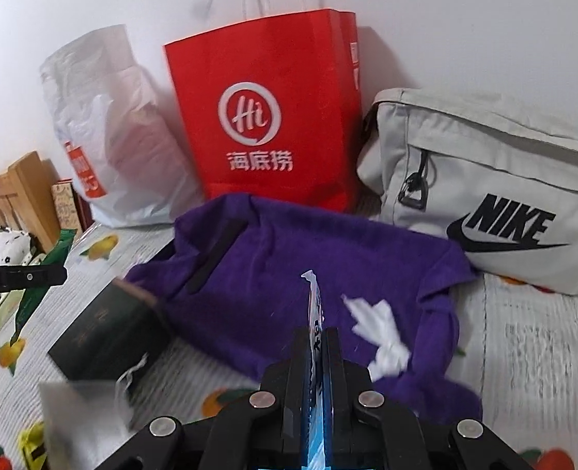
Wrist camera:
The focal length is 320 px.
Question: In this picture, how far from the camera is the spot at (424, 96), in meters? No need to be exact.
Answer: Roughly 0.28 meters.

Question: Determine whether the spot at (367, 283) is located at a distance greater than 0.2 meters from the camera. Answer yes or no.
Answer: Yes.

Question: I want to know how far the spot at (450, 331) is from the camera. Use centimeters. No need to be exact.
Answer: Roughly 23 centimeters.

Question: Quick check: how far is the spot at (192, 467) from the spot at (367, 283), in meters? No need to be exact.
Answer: Roughly 0.29 meters.

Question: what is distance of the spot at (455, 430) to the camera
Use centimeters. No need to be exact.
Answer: Roughly 6 centimeters.

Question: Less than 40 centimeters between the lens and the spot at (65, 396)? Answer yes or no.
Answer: Yes.

